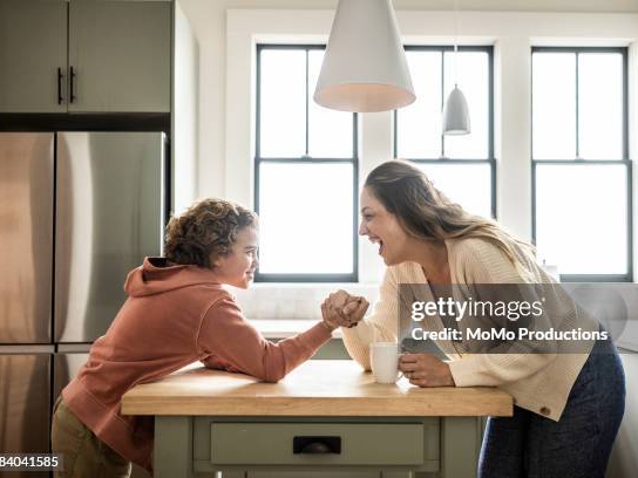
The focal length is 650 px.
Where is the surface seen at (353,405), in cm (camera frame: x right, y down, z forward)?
(7, 35, 139)

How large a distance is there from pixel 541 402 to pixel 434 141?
2788mm

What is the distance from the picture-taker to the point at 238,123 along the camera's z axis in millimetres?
4059

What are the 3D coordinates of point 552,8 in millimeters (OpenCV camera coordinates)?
(1472, -1450, 4090)

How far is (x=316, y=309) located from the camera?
397cm

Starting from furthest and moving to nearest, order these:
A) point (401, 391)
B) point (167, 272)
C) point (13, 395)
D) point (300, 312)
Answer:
1. point (300, 312)
2. point (13, 395)
3. point (167, 272)
4. point (401, 391)

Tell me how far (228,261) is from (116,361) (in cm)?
39

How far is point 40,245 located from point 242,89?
1.53m

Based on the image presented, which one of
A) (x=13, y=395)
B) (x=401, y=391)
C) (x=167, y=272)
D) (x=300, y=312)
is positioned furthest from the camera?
(x=300, y=312)

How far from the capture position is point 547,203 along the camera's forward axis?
165 inches

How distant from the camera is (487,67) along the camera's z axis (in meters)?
4.21

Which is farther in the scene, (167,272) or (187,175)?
(187,175)

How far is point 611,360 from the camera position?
170cm

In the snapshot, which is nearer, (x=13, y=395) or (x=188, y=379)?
(x=188, y=379)

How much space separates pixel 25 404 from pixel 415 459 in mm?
2464

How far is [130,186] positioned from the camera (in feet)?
10.8

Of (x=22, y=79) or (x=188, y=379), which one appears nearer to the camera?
(x=188, y=379)

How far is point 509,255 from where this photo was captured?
5.19 feet

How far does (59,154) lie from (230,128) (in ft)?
3.64

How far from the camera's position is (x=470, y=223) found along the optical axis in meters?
1.68

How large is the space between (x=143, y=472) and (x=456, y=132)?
236 cm

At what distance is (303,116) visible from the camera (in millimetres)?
4206

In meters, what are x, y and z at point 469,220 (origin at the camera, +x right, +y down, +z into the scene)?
(0.39, -0.05, 1.69)
